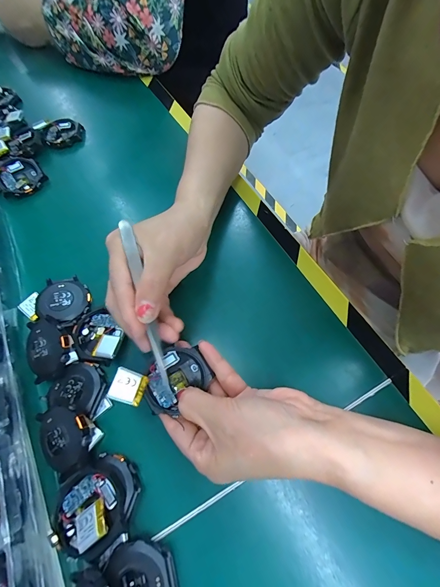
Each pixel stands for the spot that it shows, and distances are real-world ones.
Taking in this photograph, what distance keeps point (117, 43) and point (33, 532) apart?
0.576 m

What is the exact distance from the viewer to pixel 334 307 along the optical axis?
27.3cm

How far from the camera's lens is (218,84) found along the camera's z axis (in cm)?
32.0

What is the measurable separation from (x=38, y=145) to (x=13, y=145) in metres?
0.030

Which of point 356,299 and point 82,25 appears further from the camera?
point 82,25

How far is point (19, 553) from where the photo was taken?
0.195 m

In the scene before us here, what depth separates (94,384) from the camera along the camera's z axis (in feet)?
0.794

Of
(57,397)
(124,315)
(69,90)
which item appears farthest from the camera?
(69,90)

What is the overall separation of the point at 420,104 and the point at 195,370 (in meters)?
0.232

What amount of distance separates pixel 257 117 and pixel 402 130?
0.190 metres

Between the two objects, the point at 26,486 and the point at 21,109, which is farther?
the point at 21,109

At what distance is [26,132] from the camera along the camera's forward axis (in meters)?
0.400

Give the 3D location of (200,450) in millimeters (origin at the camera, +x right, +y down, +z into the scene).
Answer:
(-13, 105, 193)

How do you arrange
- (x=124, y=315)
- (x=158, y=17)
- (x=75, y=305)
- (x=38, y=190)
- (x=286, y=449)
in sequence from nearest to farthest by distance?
(x=286, y=449) → (x=124, y=315) → (x=75, y=305) → (x=38, y=190) → (x=158, y=17)

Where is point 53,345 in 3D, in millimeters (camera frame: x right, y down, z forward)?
(-142, 45, 248)

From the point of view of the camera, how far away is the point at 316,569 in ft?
0.628

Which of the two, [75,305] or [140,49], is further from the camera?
[140,49]

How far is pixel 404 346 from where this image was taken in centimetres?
33.8

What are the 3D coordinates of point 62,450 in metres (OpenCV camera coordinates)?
(-0.117, 0.117, 0.215)

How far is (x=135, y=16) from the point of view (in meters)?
0.395

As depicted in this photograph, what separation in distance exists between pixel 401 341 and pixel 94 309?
0.336 m

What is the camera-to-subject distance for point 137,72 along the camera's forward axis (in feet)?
1.480

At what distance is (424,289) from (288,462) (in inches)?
7.15
